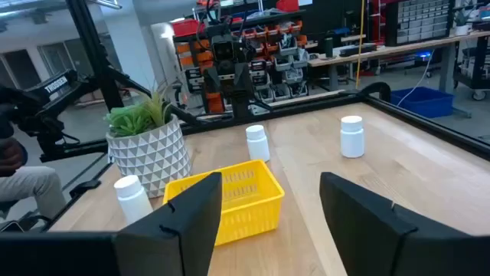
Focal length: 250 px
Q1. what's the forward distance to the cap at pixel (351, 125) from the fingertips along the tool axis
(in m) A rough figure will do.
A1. about 0.32 m

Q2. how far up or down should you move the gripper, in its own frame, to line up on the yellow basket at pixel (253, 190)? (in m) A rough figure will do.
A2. 0.16 m down

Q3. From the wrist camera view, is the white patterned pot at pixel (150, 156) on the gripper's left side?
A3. yes

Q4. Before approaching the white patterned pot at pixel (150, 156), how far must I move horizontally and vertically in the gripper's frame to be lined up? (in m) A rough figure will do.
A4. 0.17 m to the left, 0.12 m down

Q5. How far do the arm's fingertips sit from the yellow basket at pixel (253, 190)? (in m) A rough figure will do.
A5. about 0.29 m

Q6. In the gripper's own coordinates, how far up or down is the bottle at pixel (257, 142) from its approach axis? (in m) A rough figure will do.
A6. 0.12 m down

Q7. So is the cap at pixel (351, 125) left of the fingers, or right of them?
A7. right

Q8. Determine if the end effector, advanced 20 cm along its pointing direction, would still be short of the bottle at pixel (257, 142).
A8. yes

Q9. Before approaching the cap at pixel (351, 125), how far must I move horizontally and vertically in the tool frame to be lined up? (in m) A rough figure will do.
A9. 0.17 m to the right, 0.07 m down

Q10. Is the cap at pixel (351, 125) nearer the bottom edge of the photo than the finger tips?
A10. no

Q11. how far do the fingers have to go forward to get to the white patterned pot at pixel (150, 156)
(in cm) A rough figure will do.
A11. about 29 cm

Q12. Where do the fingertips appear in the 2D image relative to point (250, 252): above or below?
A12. above

